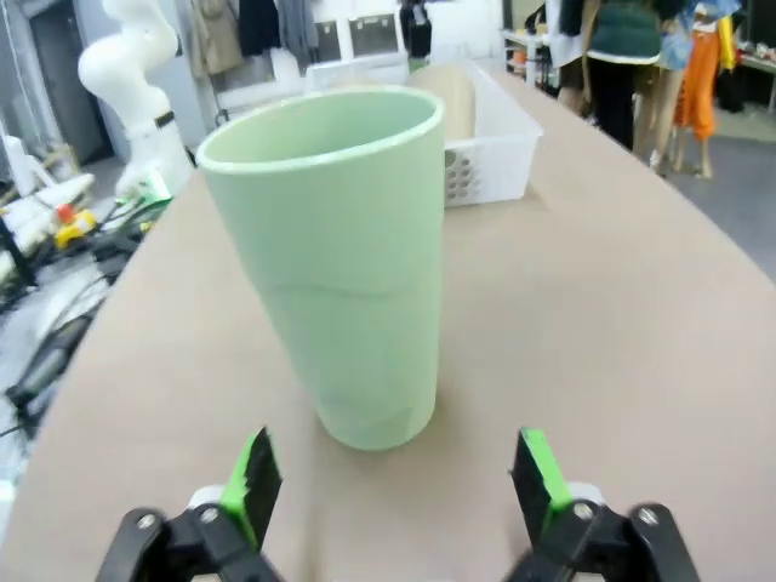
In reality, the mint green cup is 7.1 cm wide.
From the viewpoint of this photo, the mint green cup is 11.3 cm away.
